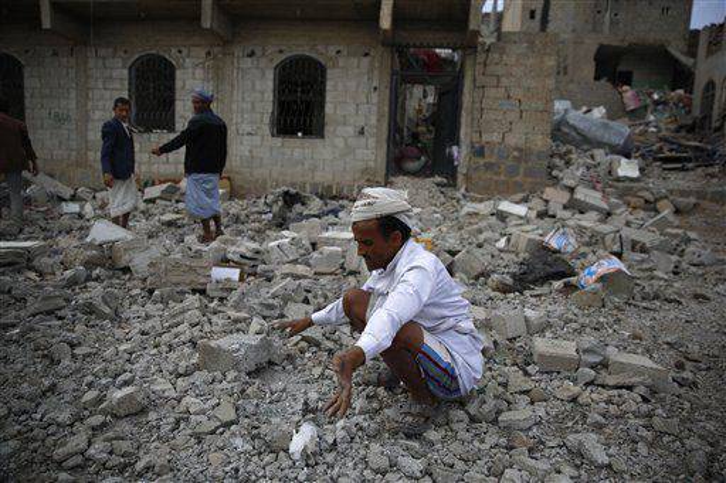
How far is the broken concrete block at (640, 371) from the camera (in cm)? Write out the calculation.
Opposite edges: (608, 358), (671, 381)
Physical size ≈ 36.7 cm
Size in pixels = √((671 − 608)² + (381 − 358)²) = 67 px
Focal length ≈ 520 px
Depth = focal length × physical size ÷ size in pixels = 520 × 36.7 ÷ 67 = 284.8 cm
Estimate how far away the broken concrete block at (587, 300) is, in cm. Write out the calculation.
Opposite edges: (570, 299), (604, 299)
Physical size ≈ 27.3 cm
Size in pixels = 604 − 570 = 34 px
Depth = focal length × physical size ÷ size in pixels = 520 × 27.3 ÷ 34 = 417.5 cm
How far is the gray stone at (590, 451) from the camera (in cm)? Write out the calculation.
Opposite edges: (567, 435), (610, 463)
Physical size ≈ 21.9 cm
Size in pixels = √((610 − 567)² + (463 − 435)²) = 51 px
Depth = focal length × physical size ÷ size in pixels = 520 × 21.9 ÷ 51 = 223.3 cm
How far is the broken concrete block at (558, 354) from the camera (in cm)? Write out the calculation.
Opposite edges: (532, 356), (579, 356)
Physical size ≈ 27.2 cm
Size in pixels = 579 − 532 = 47 px
Depth = focal length × physical size ÷ size in pixels = 520 × 27.2 ÷ 47 = 300.9 cm
